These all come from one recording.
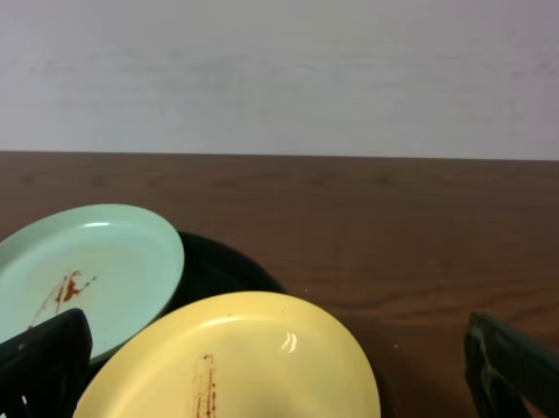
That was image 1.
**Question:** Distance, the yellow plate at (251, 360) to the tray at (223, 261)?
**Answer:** They're about 4.9 in apart.

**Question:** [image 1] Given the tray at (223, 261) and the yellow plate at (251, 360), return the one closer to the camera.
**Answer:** The yellow plate is the nearer one.

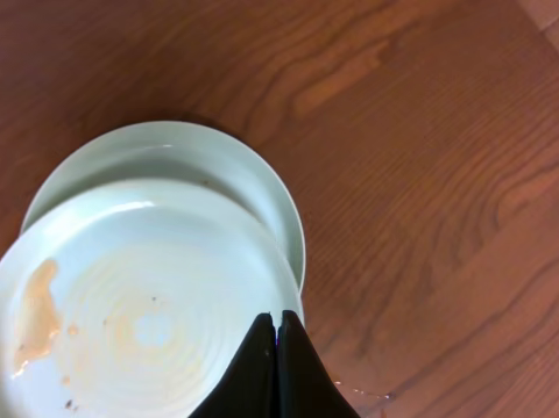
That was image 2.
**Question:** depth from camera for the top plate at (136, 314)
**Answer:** Roughly 9.2 in from the viewpoint.

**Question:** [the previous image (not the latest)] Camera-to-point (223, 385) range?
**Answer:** Its depth is about 10.0 in.

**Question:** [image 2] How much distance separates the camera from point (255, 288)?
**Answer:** It's 9.5 in away.

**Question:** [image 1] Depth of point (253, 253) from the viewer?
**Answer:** Roughly 15.7 in from the viewpoint.

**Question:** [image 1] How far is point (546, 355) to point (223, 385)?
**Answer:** The distance is about 8.8 in.

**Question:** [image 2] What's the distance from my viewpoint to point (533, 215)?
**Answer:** Depth: 13.4 in.

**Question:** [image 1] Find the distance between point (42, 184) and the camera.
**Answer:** Close to 21.3 in.

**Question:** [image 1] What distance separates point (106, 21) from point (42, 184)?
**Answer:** That's roughly 9.8 in.

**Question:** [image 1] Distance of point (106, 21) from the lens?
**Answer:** Roughly 20.4 in from the viewpoint.

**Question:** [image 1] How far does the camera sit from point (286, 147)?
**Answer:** Around 23.8 in.

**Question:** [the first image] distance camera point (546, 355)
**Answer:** I'd estimate 2.8 in.

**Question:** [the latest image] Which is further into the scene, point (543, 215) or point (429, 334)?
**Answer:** Probably point (543, 215).

